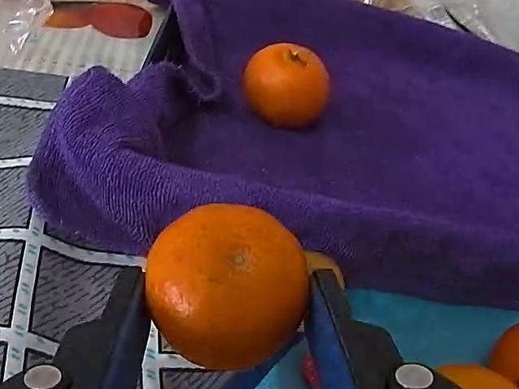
### Would cropping away the right half of this picture keep the part of the purple towel at (430,175) in view?
A) no B) yes
A

### If the camera turned away from the purple towel at (430,175) by mistake, from which edge of the view would the purple towel at (430,175) leave, right or left?
A) left B) right
B

